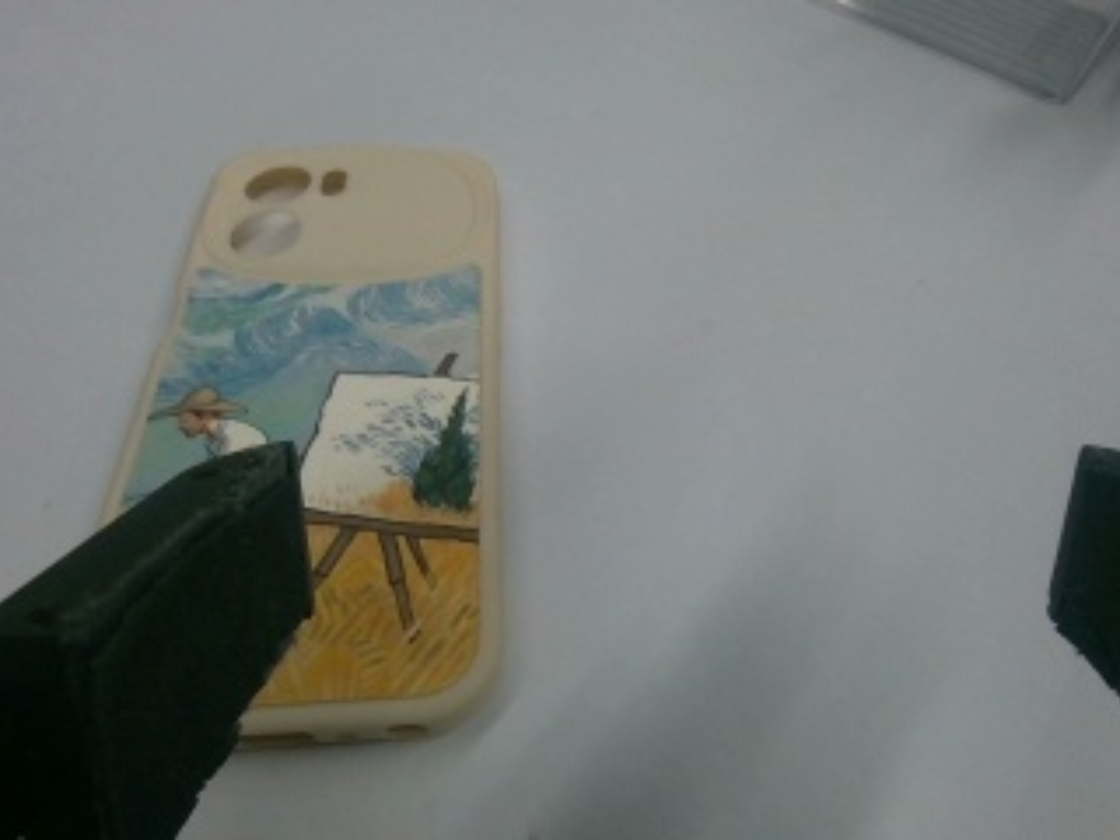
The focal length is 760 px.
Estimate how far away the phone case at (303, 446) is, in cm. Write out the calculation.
Physical span ≈ 8.3 cm
Edge pixels: (127, 446), (495, 446)
Span in pixels = 495 - 127 = 368 px
Distance = focal length · physical span / span in pixels = 760 · 8.3 / 368 = 17.1 cm
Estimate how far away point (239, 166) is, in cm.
23.3
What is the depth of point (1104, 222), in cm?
26.8
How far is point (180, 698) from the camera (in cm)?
6.5
